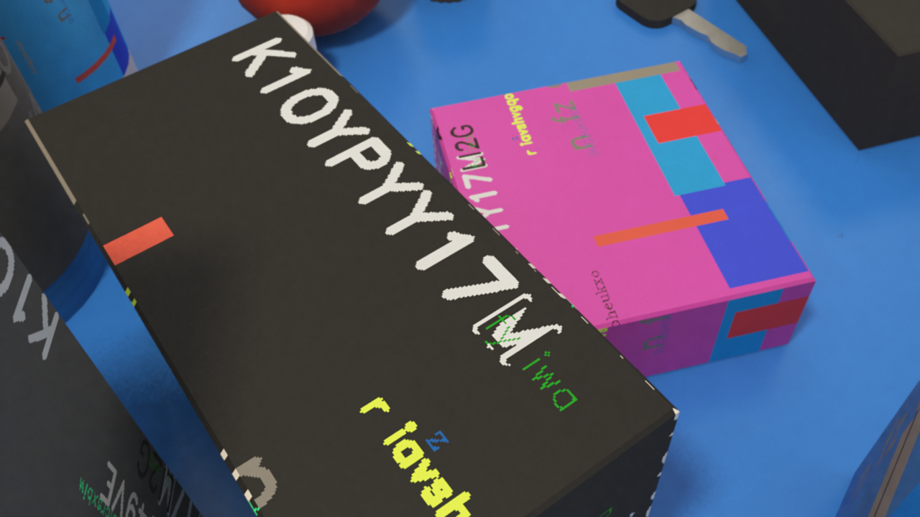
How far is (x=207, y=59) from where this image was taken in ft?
0.637

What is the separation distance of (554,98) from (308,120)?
95mm

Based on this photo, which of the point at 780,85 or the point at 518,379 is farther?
the point at 780,85

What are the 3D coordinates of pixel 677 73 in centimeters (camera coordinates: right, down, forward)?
(6.4, -5.4, 25.6)

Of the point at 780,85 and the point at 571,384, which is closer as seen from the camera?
the point at 571,384

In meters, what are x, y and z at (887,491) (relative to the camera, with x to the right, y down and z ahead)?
(0.070, 0.038, 0.143)

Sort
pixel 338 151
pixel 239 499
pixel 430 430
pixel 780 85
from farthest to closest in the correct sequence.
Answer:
pixel 780 85, pixel 239 499, pixel 338 151, pixel 430 430

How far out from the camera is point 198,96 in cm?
18.7

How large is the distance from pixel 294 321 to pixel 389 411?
2.5cm

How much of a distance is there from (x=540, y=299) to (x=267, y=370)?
0.047 meters

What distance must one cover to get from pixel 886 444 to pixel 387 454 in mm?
105

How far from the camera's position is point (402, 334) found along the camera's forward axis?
0.146 metres

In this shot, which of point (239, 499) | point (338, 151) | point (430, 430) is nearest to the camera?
point (430, 430)

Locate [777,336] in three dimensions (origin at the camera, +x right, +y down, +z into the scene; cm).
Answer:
(8.2, 2.0, 22.5)

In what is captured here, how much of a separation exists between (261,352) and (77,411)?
0.096ft

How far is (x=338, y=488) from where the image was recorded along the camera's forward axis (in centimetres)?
12.9

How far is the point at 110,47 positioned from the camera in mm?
281

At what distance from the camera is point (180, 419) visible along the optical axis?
22.5cm

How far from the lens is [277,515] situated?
127mm

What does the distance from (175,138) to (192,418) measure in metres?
0.082

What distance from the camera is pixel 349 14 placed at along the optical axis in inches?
11.87

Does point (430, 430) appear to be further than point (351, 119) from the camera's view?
No

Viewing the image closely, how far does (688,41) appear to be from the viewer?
1.020 feet
